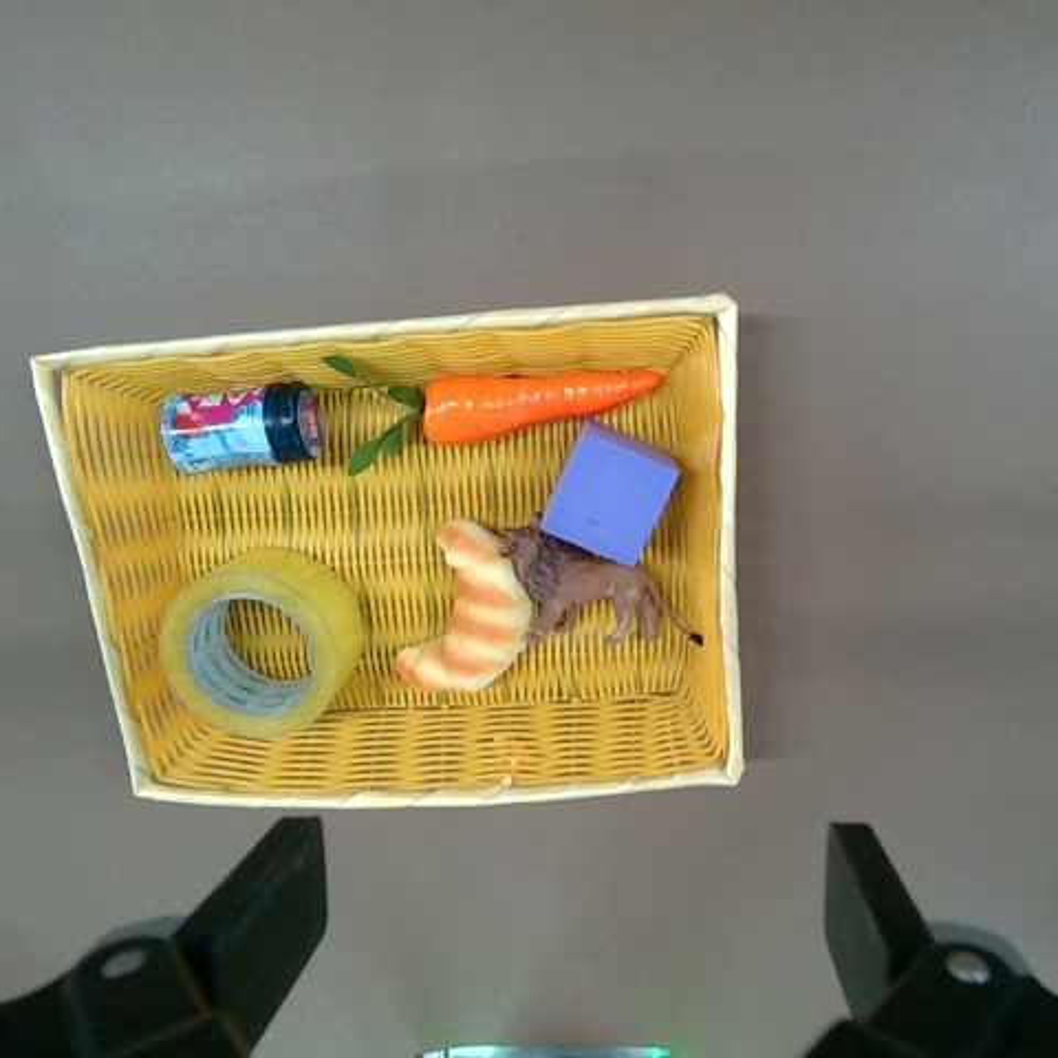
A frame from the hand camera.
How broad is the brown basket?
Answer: approx. 15.1 inches
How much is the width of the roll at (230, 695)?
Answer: approx. 4.8 inches
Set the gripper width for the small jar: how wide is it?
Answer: approx. 1.6 inches
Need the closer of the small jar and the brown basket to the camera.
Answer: the small jar
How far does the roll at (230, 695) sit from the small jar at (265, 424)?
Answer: approx. 7.1 inches
